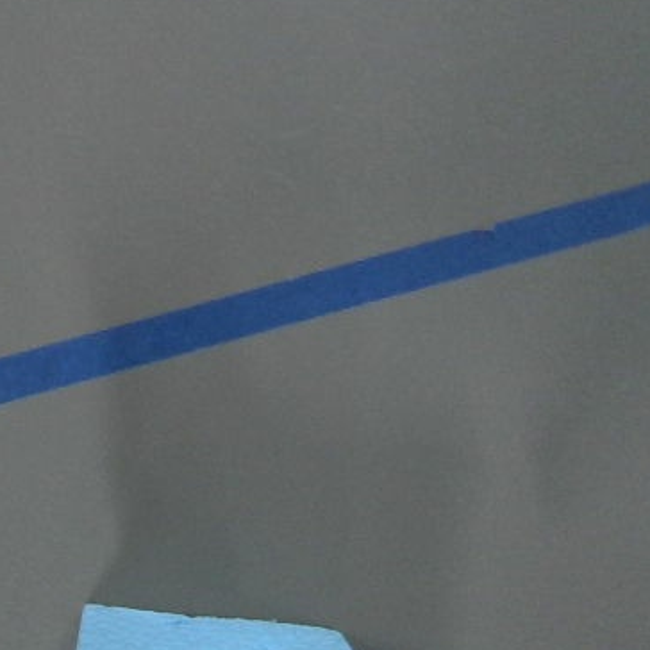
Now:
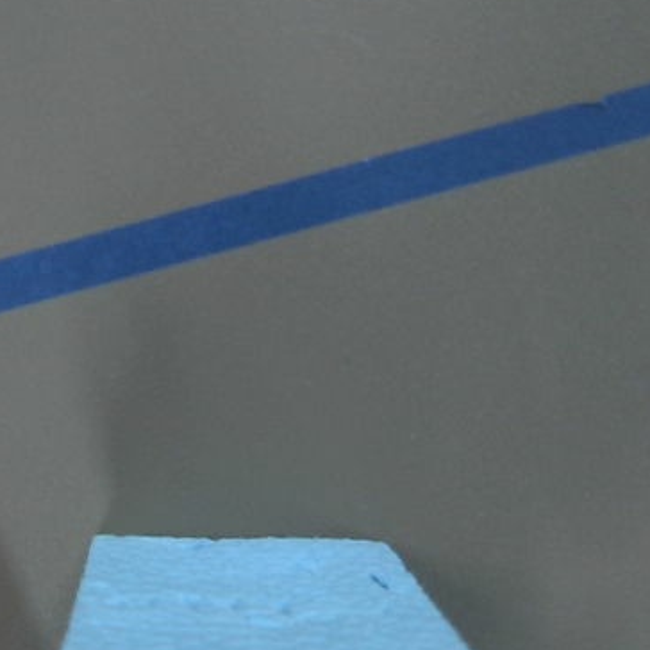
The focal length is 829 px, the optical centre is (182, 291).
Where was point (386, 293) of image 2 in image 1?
[308, 394]
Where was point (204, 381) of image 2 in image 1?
[150, 472]
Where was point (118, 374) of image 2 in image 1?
[74, 466]
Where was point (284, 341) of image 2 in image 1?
[220, 437]
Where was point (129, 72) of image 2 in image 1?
[85, 203]
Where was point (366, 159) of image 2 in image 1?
[291, 279]
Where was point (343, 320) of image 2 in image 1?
[271, 418]
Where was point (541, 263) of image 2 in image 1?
[441, 367]
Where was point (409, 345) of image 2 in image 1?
[328, 439]
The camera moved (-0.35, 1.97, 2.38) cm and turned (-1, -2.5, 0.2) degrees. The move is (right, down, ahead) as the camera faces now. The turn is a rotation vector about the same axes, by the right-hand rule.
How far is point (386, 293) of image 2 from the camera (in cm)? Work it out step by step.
In image 1: (308, 394)
Lens distortion: small
Corrected for the turn = (308, 394) rotated by (1, 2.5, -0.2) degrees = (345, 380)
Parallax in y = 380 - 293 = 87 px
Pixels from centre = 380 - 291 = 89 px
Depth = (focal length * move down - pixels from centre * move ahead) / parallax = (829 * 1.97 - 89 * 2.38) / 87 = (1633.13 - 211.82) / 87 = 1421.31 / 87 = 16.3 cm
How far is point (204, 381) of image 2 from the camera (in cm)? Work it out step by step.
In image 1: (150, 472)
Lens distortion: small
Corrected for the turn = (150, 472) rotated by (1, 2.5, -0.2) degrees = (187, 457)
Parallax in y = 457 - 381 = 76 px
Pixels from centre = 457 - 291 = 166 px
Depth = (focal length * move down - pixels from centre * move ahead) / parallax = (829 * 1.97 - 166 * 2.38) / 76 = (1633.13 - 395.08) / 76 = 1238.05 / 76 = 16.3 cm
